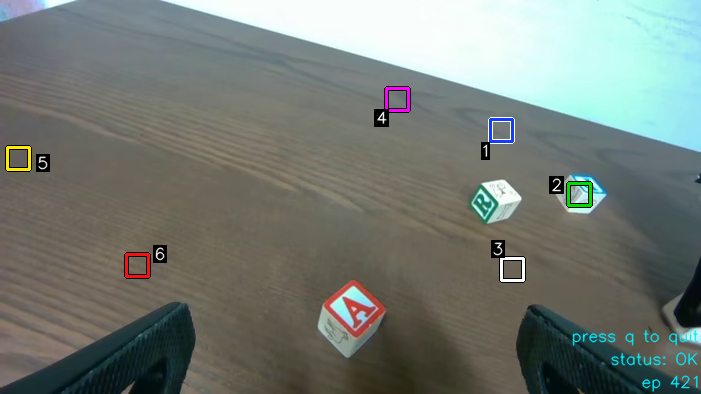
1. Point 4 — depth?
It's 50 centimetres away.
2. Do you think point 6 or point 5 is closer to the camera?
Point 6, I think.
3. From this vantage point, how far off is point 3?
Roughly 31 centimetres from the viewpoint.
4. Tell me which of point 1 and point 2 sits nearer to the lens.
Point 2 is nearer the lens.
